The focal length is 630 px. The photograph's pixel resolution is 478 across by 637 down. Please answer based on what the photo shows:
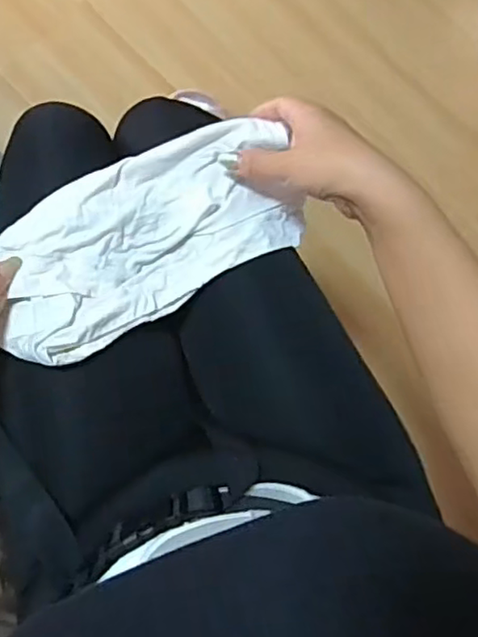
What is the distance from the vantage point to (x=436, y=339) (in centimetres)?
45.6

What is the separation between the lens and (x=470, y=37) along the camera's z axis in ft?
3.80

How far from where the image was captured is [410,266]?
1.497 feet

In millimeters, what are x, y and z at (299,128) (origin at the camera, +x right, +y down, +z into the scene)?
(40, -149, 501)

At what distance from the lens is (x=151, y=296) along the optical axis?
508 millimetres

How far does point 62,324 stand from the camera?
47.2 centimetres

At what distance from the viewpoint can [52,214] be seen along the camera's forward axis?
0.48m

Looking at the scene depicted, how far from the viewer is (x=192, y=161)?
21.13 inches

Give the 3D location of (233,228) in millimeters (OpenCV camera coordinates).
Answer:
(-11, -78, 531)

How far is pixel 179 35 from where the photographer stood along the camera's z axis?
3.496 ft

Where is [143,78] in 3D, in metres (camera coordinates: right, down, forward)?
(-0.168, -0.407, 1.028)

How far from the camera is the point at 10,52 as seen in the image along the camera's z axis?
38.31 inches
